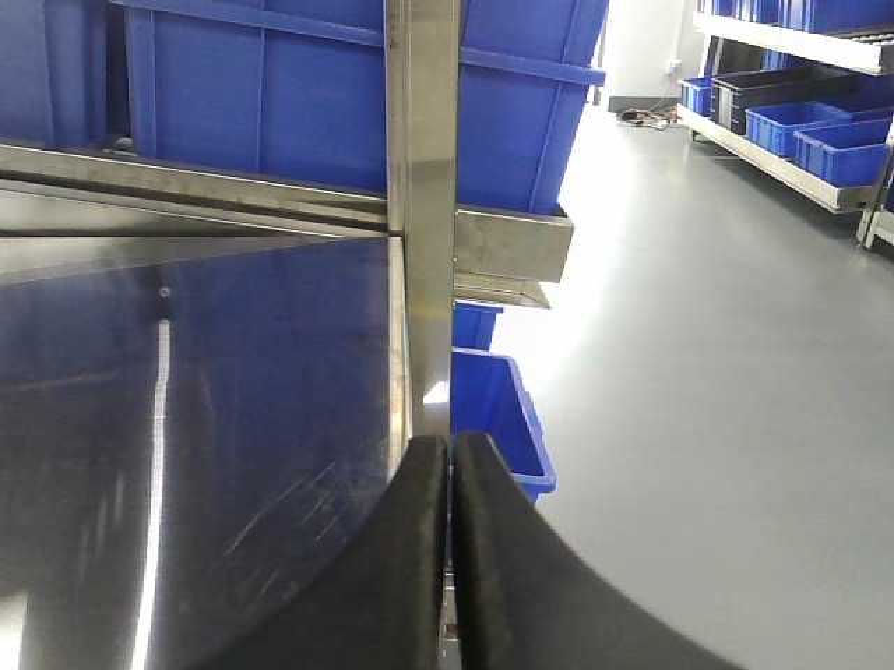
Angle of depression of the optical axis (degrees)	28
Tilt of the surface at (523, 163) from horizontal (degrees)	90
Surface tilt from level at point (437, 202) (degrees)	89
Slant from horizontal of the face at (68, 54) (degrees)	87
